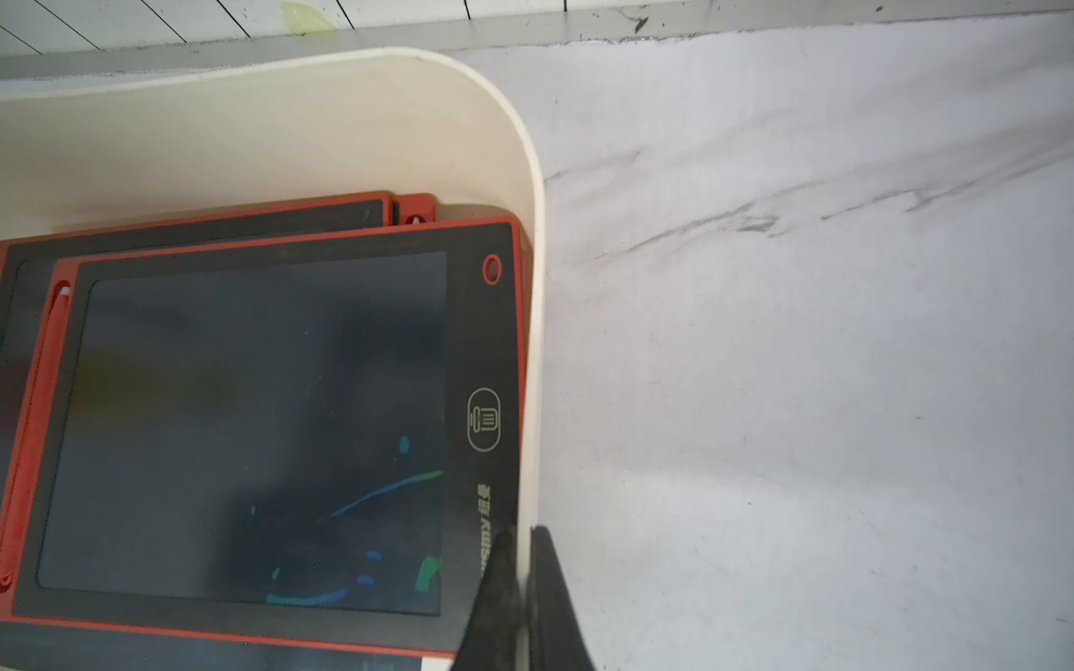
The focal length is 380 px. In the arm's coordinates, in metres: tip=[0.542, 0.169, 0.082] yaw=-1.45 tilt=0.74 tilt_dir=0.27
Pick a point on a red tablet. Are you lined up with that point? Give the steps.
Red tablet: pixel (263, 481)
Where the gripper would land if it went straight down: (525, 549)
Offset right in the image ≈ -0.101 m
Offset up in the image ≈ 0.011 m
Image right, in the arm's axes = (cos(yaw), sin(yaw)) = (cos(-1.45), sin(-1.45)) = (0.121, -0.993)
Image up, in the arm's axes = (-sin(yaw), cos(yaw)) = (0.993, 0.121)
Move = offset right × image right + offset up × image up = -0.101 × (0.121, -0.993) + 0.011 × (0.993, 0.121) = (-0.001, 0.102) m
Goal = tip + move = (0.542, 0.169) + (-0.001, 0.102) = (0.541, 0.271) m
Distance to move = √((-0.001)² + 0.102²) = 0.102 m
Lined up (within 0.02 m)? 0.102 ≥ 0.02, so no
